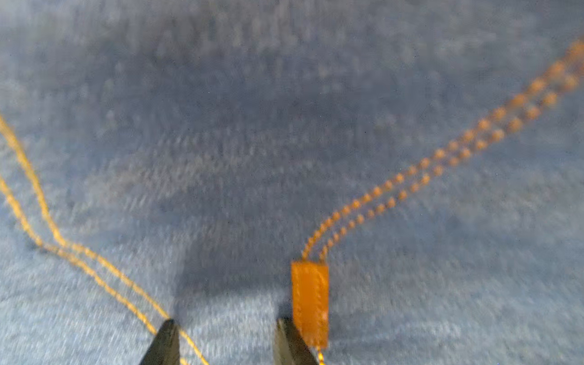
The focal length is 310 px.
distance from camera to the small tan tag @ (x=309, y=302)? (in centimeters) Around 9.7 cm
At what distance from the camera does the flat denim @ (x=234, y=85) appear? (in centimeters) Around 6.8 cm
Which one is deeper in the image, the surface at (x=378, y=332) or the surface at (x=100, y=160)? The surface at (x=378, y=332)
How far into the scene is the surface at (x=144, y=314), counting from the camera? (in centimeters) Around 9.5 cm
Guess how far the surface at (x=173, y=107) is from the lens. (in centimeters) Around 6.8 cm
